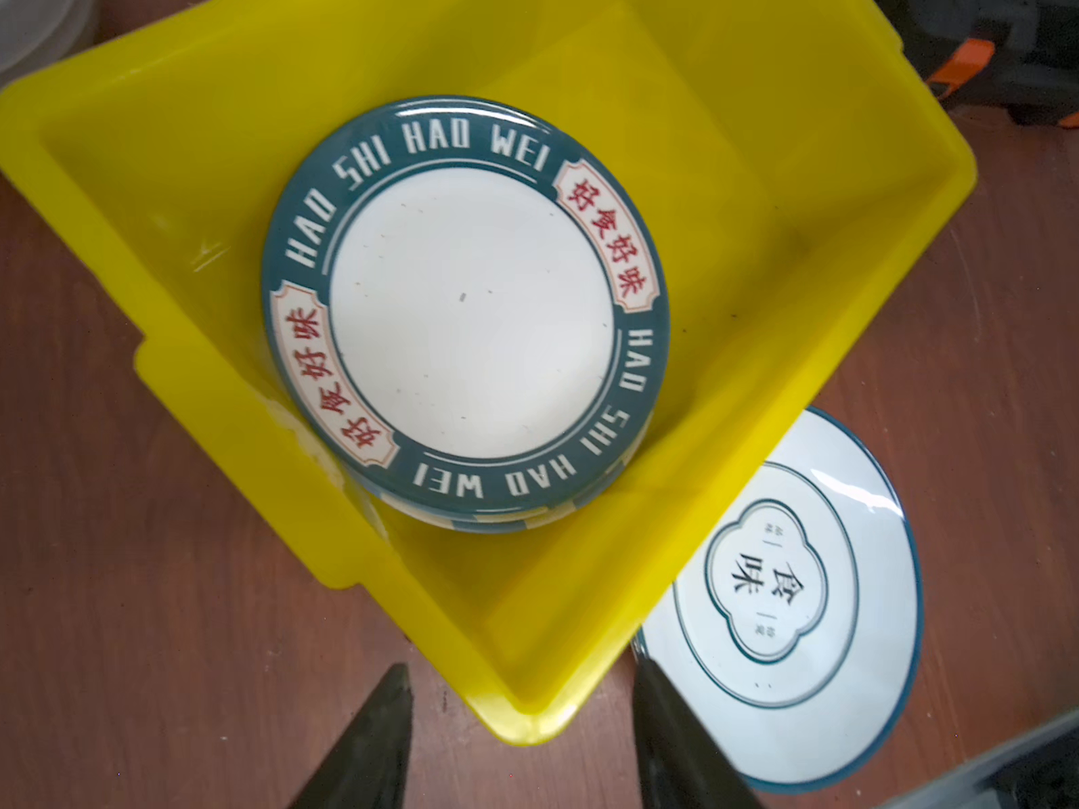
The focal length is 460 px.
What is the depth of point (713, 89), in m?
0.33
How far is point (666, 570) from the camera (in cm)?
16.2
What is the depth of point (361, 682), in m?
0.22
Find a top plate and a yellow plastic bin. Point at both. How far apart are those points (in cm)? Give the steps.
Top plate: at (466, 294), depth ≈ 24.3 cm
Yellow plastic bin: at (787, 154), depth ≈ 31.7 cm
Difference in the image plane ≈ 24.1 cm
Depth difference = 31.7 - 24.3 = 7.4 cm
Distance = √(difference in the image plane² + depth difference²) = √(24.1² + 7.4²) = 25.2 cm
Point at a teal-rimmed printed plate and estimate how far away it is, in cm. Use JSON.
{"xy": [782, 630], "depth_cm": 27.2}
